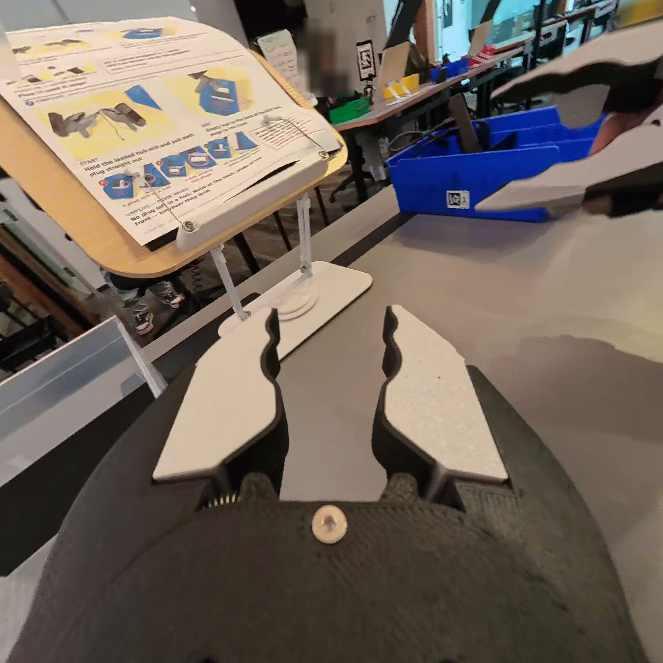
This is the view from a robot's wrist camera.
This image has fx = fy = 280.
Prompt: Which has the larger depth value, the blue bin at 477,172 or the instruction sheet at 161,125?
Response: blue bin

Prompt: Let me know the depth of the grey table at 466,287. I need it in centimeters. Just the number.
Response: 35.8

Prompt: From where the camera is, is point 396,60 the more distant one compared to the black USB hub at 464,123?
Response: Yes

